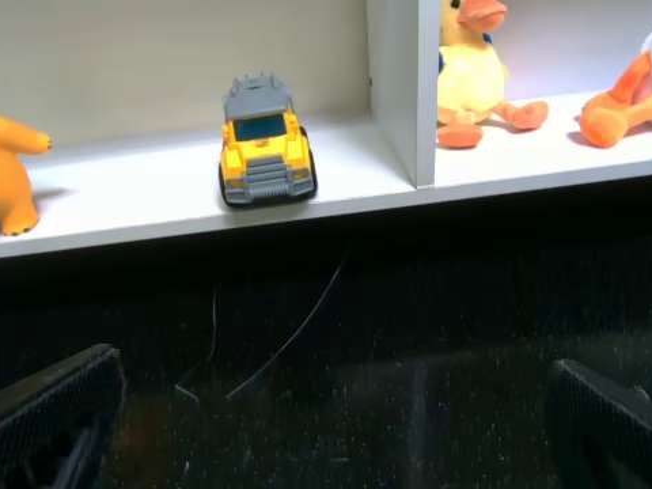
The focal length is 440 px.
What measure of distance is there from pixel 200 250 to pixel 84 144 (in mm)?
166

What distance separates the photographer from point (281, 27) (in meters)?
0.41

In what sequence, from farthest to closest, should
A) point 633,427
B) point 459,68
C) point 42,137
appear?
point 459,68 → point 42,137 → point 633,427

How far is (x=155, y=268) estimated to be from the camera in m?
0.42

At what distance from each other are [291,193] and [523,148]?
0.19 meters

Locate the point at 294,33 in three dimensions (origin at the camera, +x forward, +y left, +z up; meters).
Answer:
(0.411, 0.030, 0.198)

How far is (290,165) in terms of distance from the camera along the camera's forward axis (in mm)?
272

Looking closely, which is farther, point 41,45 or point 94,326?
point 41,45

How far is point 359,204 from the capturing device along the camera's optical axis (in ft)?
0.99

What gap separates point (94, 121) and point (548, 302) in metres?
0.45

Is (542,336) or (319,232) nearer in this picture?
(542,336)

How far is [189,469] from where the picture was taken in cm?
24.3

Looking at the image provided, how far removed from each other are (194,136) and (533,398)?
14.22 inches

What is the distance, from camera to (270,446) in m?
0.25

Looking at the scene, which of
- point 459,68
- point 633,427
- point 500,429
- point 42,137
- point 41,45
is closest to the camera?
point 633,427

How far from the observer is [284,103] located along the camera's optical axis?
0.27m

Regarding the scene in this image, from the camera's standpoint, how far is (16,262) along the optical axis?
0.45m

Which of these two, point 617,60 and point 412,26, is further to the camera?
point 617,60

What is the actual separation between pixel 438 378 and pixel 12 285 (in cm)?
40.2

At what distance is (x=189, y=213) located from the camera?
298mm

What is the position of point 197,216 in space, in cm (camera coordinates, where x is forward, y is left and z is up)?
(29.6, 8.7, 1.9)

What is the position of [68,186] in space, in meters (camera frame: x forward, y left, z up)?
(0.361, 0.217, 0.048)

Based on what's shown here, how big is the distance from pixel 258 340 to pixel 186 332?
60 millimetres
